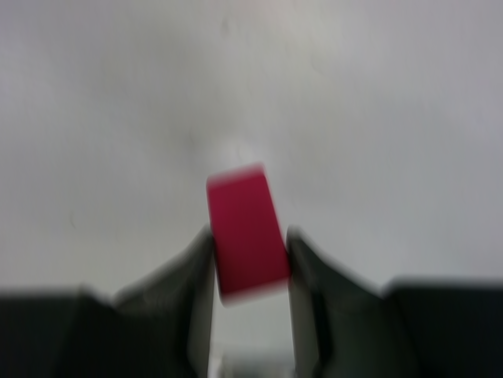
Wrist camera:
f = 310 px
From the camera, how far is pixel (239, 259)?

Approx. 4.9 inches

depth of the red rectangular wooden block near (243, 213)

Approx. 5.3 inches

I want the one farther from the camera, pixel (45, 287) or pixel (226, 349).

Pixel (226, 349)

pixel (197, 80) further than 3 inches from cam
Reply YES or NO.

YES

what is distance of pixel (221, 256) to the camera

Approx. 5.0 inches

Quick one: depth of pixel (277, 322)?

Approx. 11.8 inches

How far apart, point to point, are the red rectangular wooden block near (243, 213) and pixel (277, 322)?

Approx. 8.0 inches

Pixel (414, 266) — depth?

Approx. 12.1 inches

